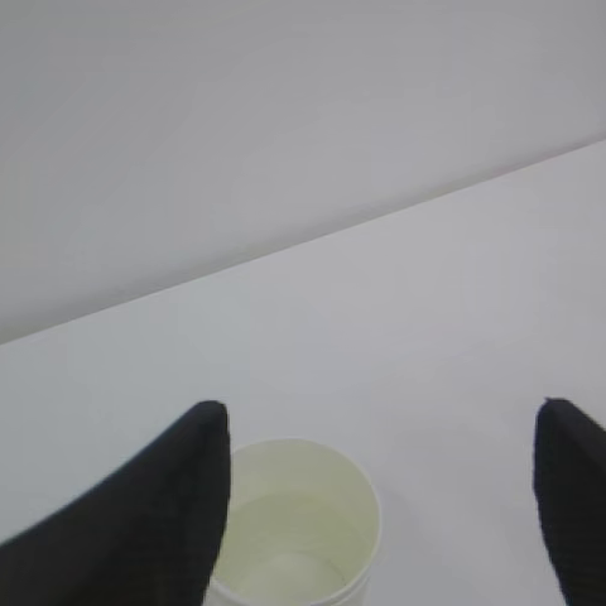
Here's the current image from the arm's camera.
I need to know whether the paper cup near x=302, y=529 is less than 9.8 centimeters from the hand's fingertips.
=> nope
